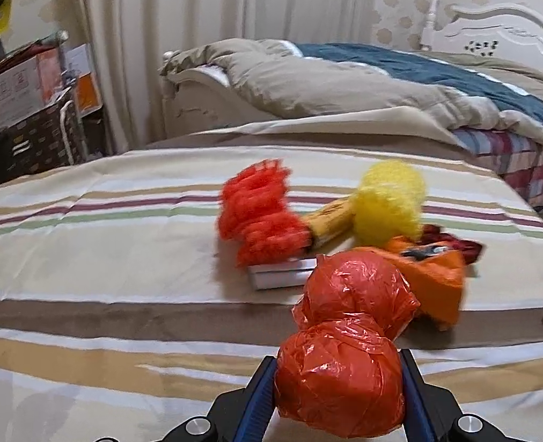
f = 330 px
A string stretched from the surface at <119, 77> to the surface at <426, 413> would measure 77.2 inches.
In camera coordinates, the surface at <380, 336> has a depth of 4.0 inches.
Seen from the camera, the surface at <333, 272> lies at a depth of 4.7 inches.
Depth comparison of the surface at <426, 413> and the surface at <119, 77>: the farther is the surface at <119, 77>.
